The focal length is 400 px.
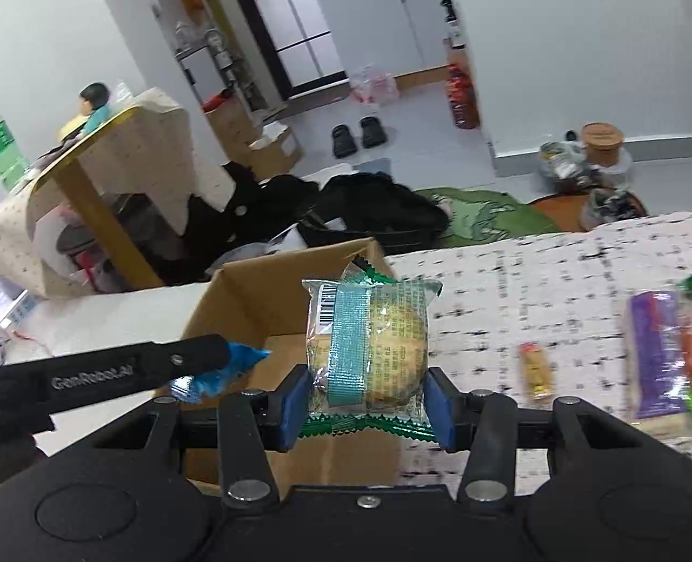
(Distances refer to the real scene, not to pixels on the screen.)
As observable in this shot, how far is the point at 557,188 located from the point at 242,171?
107.7 cm

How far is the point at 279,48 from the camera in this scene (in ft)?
8.932

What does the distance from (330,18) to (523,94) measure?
1517mm

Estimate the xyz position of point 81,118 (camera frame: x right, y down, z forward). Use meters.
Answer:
(-0.643, -0.386, 0.762)

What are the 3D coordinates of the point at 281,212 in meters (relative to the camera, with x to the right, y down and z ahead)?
(-0.227, -0.240, 1.393)

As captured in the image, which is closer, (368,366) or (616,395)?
(368,366)

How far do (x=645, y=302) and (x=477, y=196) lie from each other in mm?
1053

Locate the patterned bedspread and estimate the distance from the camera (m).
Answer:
(574, 289), 0.314 m

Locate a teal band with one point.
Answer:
[347, 345]

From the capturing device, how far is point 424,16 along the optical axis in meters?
1.921

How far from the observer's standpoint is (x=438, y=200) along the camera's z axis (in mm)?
1296

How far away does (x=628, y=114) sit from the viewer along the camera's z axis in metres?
1.000

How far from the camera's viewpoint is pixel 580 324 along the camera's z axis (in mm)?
293

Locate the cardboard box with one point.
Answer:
(234, 300)

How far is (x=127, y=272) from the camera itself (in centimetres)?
93.2

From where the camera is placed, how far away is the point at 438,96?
1.978 m

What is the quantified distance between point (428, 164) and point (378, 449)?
1.415 meters

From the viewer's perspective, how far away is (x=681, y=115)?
91.5cm

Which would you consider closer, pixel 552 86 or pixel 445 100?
pixel 552 86

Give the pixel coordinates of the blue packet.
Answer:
[222, 375]

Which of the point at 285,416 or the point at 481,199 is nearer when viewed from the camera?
the point at 285,416
